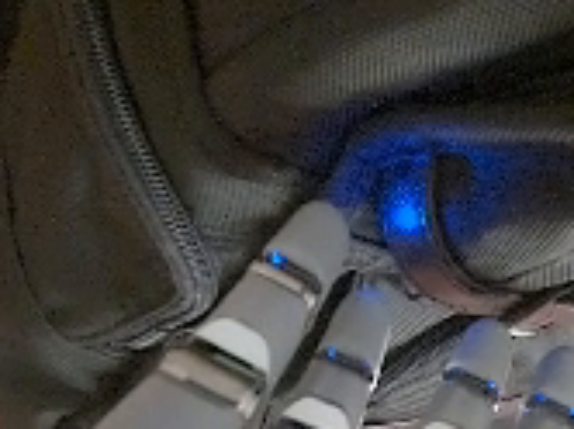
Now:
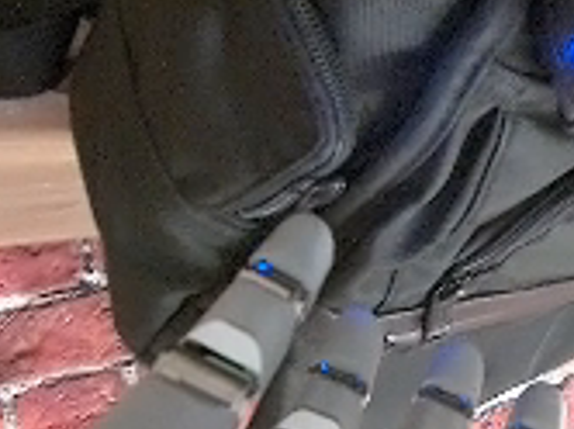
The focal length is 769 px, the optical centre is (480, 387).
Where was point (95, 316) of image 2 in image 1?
hidden
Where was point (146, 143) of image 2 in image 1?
[22, 271]
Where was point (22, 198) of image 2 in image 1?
out of view
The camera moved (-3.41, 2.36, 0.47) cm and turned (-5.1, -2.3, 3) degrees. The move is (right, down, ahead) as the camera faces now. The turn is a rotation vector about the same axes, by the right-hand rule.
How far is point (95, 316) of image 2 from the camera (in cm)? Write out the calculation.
Same point in image 1: hidden, so can't triangulate
Depth ~ 63.3 cm
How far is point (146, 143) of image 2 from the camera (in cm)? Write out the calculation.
Same point in image 1: (22, 271)
Lens distortion: small, but non-square pixels can throw off triangulation
Depth ~ 25.2 cm
